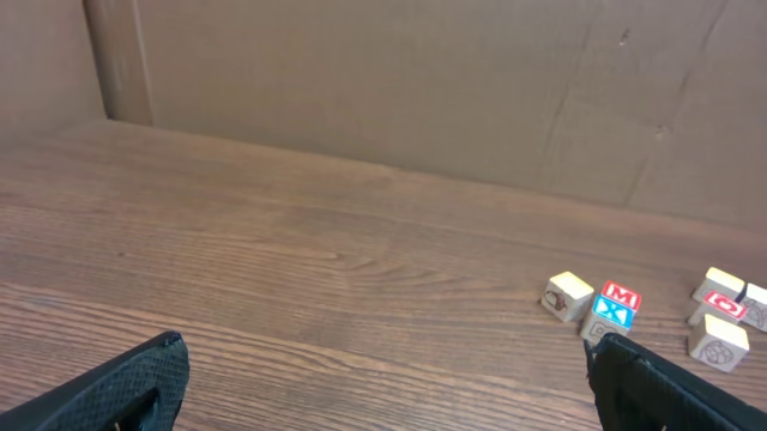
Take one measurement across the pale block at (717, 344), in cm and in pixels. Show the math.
Actual size ~ 4.1 cm
Edges: (708, 364), (728, 322)
Apparent size = sqrt((728 - 708)**2 + (364 - 322)**2) = 47 px
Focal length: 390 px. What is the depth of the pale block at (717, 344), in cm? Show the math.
Distance = focal length * actual size / apparent size = 390 * 4.1 / 47 = 34.0 cm
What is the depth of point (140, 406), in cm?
8.0
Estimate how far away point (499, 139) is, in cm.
58.4
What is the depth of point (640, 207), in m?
0.604
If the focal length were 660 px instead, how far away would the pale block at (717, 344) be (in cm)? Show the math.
Distance = focal length * actual size / apparent size = 660 * 4.1 / 47 = 57.6 cm
